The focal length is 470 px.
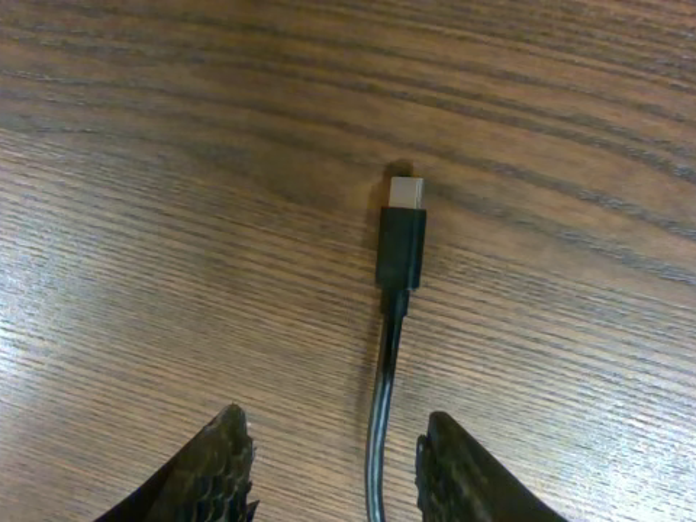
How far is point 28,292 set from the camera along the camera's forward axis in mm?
130

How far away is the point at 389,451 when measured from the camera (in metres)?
0.127

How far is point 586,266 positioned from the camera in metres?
0.110

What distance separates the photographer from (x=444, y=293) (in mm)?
115

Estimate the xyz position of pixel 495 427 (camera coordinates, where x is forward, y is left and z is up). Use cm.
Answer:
(12.2, -3.8, -4.3)

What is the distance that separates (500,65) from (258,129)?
0.056 m

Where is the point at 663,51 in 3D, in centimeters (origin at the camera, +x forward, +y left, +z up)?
(9.8, -6.5, 4.3)

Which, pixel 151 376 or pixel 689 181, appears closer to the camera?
pixel 689 181

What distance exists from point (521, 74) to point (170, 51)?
0.081 meters

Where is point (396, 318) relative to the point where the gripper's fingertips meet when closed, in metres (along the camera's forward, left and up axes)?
(0.017, -0.013, 0.021)

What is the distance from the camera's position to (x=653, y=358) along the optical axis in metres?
0.113

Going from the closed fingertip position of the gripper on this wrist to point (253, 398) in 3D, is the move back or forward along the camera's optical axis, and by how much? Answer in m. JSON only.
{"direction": "forward", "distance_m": 0.034}

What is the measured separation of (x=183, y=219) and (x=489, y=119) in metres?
0.078

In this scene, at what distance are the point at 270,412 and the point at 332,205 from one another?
0.197 feet

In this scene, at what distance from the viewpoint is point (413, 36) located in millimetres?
103

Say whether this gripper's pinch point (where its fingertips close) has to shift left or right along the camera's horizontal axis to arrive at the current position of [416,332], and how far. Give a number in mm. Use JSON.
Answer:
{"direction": "right", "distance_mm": 19}

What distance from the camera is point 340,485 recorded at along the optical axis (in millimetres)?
132

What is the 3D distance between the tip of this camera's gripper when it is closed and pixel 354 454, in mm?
39

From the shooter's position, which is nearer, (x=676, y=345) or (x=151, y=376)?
(x=676, y=345)

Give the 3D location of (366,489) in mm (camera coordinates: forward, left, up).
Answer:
(127, -5, -62)

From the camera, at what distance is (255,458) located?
13.3cm

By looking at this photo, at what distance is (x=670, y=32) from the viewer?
0.097 metres

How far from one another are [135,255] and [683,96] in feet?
0.438

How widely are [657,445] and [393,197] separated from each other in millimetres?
90

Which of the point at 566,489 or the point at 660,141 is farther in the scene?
the point at 566,489
